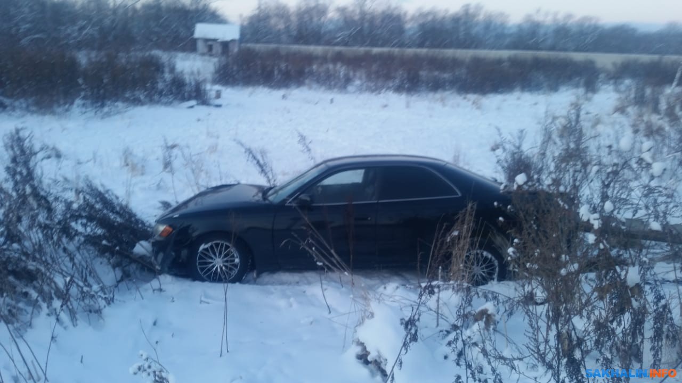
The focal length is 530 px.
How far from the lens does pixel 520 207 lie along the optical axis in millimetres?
4242

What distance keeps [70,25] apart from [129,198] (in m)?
25.8

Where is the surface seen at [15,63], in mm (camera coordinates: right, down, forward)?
(-10809, -4251, 17422)

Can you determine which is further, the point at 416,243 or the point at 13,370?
the point at 416,243

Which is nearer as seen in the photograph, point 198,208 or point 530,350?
point 530,350

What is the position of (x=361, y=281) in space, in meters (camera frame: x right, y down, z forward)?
(0.20, 0.87, 5.11)

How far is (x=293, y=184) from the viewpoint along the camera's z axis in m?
5.89

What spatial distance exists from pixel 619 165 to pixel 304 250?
307 cm

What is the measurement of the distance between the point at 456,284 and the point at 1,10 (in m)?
30.6

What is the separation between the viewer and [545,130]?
10328mm

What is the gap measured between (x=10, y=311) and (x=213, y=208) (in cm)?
203

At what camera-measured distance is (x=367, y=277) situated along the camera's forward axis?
5773mm

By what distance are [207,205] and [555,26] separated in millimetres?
40717

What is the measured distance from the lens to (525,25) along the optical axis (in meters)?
42.4

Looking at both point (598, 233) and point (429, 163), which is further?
point (429, 163)

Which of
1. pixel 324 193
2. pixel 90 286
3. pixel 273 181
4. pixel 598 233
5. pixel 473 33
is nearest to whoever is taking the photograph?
pixel 598 233

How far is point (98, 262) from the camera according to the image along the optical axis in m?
5.62

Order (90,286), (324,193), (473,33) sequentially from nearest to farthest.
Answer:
(90,286), (324,193), (473,33)

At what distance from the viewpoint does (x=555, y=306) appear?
3658 mm

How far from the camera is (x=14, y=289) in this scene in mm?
4508

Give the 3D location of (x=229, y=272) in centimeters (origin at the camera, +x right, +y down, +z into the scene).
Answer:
(-116, 85, 549)

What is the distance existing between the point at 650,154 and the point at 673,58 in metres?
27.9

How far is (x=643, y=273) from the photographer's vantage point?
152 inches
